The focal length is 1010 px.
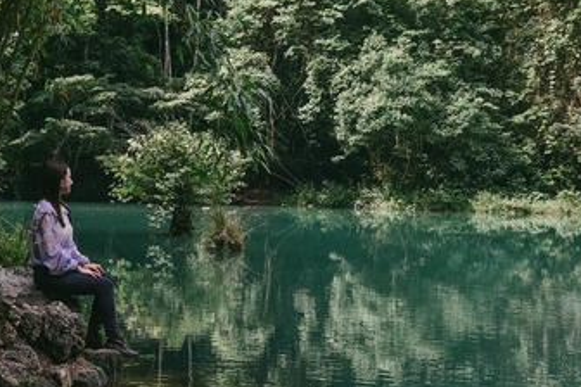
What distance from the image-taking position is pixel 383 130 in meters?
27.0

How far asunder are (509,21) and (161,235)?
1612 centimetres

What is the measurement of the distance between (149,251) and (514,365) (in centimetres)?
781

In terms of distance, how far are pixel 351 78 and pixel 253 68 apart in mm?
2668

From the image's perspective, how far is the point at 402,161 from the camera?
28266 mm

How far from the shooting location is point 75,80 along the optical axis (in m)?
25.8

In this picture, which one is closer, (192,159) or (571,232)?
(192,159)

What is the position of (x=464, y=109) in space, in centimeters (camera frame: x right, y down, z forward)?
(444, -214, 2630)

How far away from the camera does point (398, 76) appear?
26.6 metres

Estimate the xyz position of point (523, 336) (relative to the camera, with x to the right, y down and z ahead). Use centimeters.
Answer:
(173, 106, 764)

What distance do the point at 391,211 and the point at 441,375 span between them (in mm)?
21052

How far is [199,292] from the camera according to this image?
9425 mm

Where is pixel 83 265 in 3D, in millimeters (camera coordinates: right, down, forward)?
(-1215, 422, 5872)

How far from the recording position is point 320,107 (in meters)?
28.4

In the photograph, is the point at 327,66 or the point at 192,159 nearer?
the point at 192,159

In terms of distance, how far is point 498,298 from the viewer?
9948mm

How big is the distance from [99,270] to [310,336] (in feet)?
6.55

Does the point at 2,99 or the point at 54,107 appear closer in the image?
the point at 2,99

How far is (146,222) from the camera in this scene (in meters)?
19.8

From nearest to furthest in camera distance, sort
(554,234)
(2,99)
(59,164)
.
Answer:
(59,164), (2,99), (554,234)

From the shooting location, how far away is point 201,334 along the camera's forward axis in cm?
712

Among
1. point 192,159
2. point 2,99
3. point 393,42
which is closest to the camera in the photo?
point 2,99

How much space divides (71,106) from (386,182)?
29.1ft
